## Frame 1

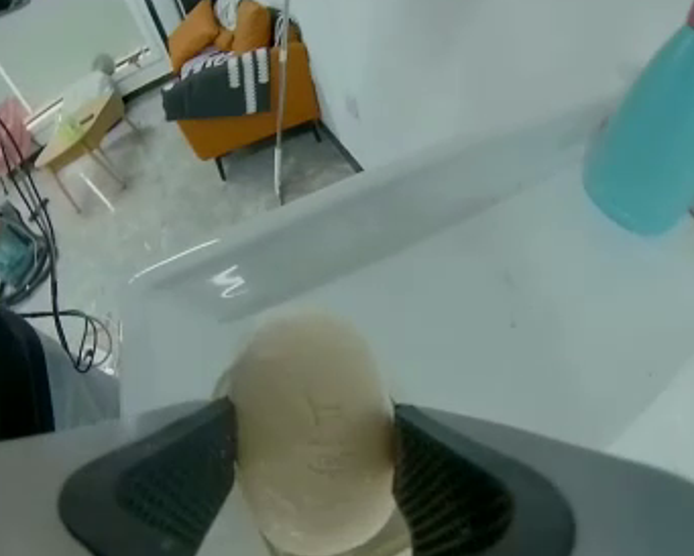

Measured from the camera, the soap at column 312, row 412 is 91mm away.
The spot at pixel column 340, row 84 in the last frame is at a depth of 1016mm.
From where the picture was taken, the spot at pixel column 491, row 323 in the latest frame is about 164mm away.
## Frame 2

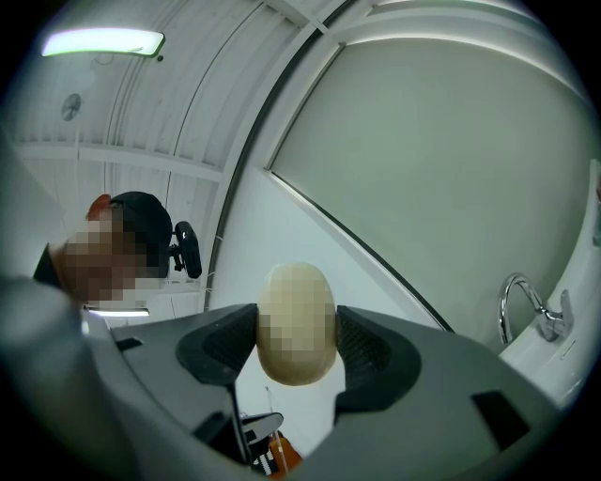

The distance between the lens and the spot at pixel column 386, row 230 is 541mm.
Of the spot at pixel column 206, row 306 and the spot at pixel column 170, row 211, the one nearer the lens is the spot at pixel column 170, row 211.
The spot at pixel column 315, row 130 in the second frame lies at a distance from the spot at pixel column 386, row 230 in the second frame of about 822mm.
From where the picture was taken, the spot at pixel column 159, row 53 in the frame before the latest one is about 2412mm away.
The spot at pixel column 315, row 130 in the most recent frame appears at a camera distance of 846mm.
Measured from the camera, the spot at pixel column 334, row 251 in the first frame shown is 195mm away.
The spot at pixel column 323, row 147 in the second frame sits 794mm from the camera.
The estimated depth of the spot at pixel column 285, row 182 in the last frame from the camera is 1033mm.
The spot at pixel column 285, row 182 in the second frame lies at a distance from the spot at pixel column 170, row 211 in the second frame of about 1308mm.
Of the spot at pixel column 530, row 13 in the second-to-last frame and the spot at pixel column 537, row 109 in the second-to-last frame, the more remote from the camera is the spot at pixel column 537, row 109 in the second-to-last frame.
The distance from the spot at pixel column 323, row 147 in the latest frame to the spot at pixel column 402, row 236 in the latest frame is 690mm.
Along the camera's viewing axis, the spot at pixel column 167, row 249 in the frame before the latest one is 1346mm out.
